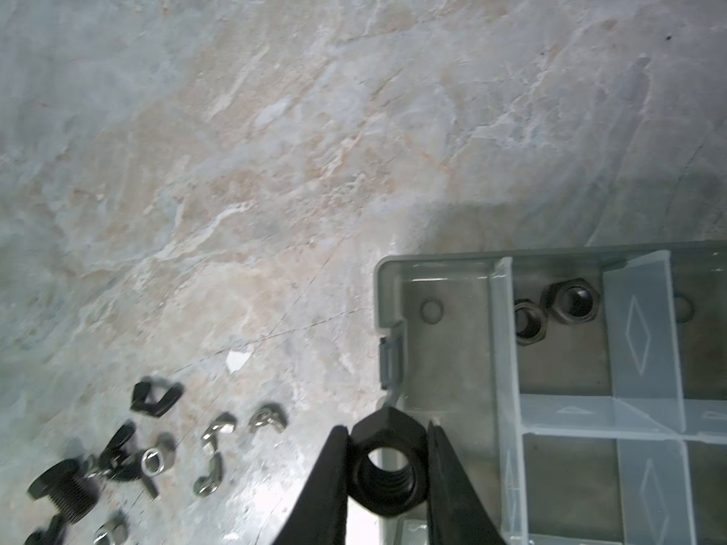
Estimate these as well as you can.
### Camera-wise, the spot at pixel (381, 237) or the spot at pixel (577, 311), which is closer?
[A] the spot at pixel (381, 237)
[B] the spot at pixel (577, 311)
B

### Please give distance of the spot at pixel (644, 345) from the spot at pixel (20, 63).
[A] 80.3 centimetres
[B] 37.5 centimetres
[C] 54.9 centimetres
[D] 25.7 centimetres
C

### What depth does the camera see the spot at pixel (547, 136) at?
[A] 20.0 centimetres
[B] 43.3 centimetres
A

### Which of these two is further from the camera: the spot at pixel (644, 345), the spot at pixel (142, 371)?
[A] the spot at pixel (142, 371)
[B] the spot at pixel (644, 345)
A

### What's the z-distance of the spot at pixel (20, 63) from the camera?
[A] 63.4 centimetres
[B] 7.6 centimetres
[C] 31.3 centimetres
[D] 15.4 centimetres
C

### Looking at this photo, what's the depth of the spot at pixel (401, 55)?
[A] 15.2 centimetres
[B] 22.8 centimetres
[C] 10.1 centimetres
B

